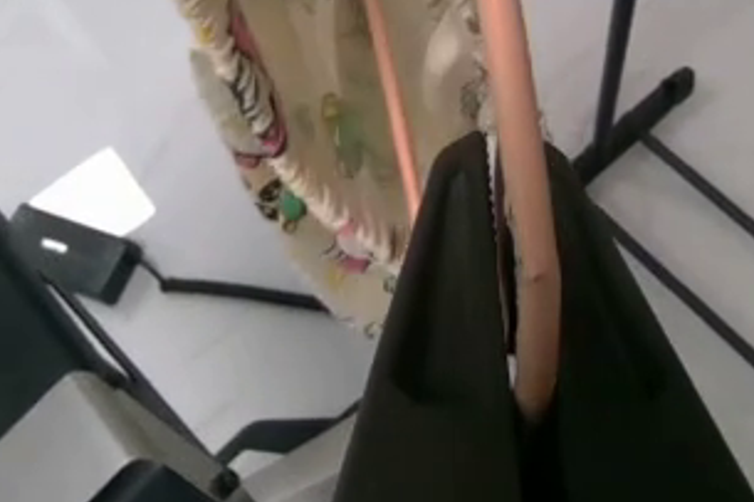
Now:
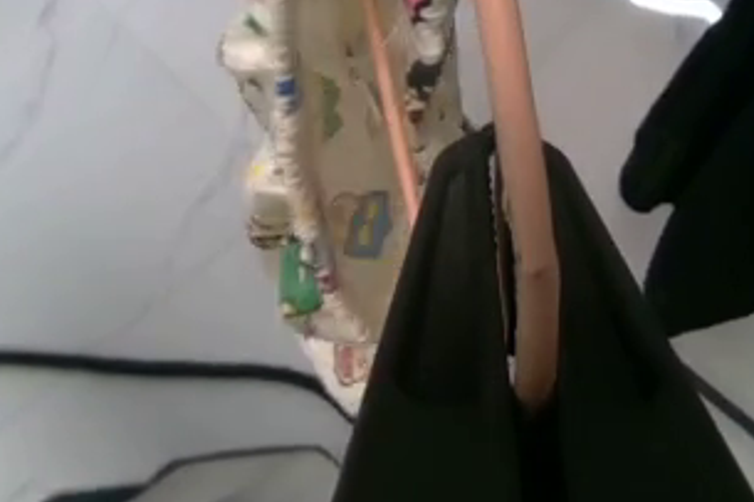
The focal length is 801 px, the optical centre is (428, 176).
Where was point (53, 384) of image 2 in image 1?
[249, 314]
